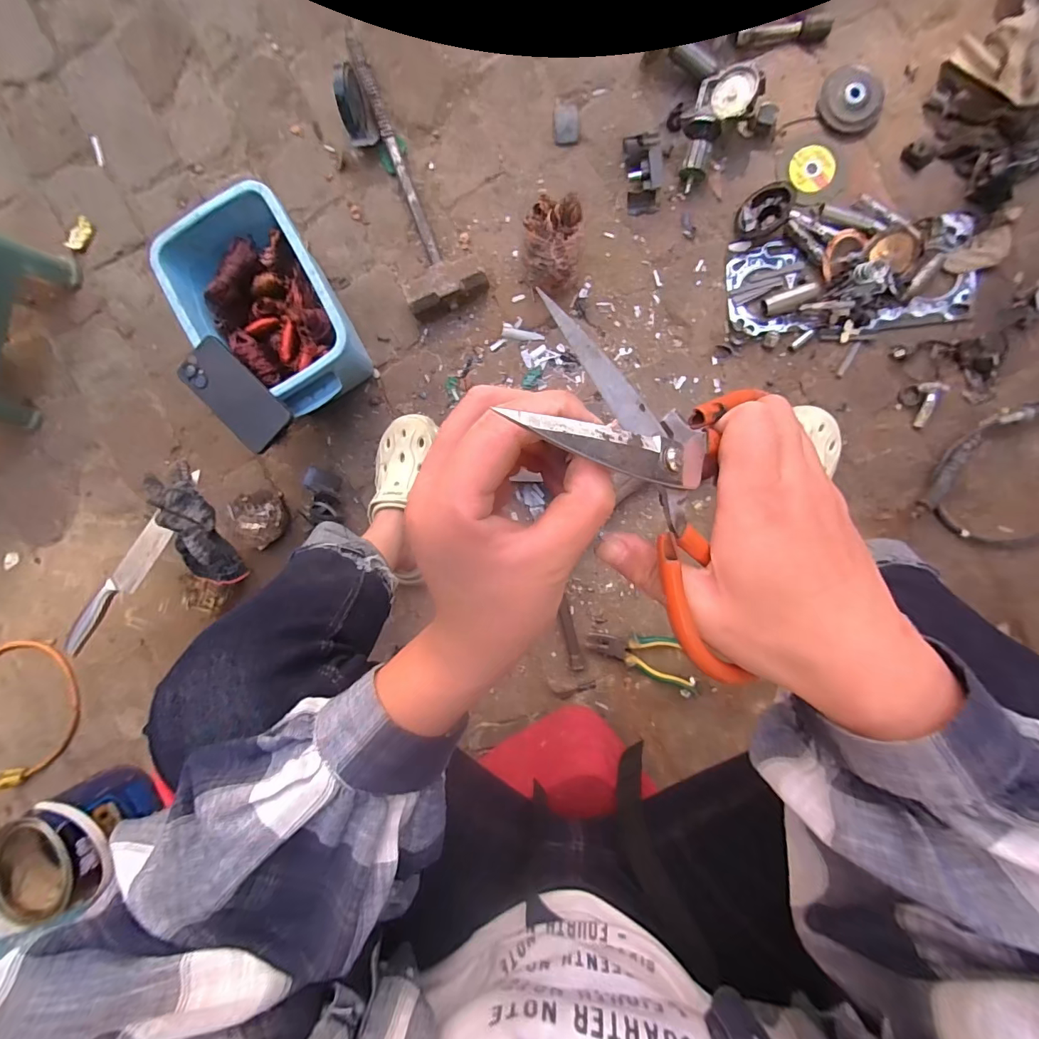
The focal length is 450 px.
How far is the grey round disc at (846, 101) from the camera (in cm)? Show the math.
Opposite edges: (849, 65), (849, 137)
Physical span ≈ 10.5 cm
Apparent span = 137 − 65 = 72 px
Depth = focal length × physical span / apparent span = 450 × 10.5 / 72 = 65.6 cm
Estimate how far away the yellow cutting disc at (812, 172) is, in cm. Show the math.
Opposite edges: (812, 144), (812, 194)
Physical span ≈ 7.3 cm
Apparent span = 194 − 144 = 50 px
Depth = focal length × physical span / apparent span = 450 × 7.3 / 50 = 65.7 cm
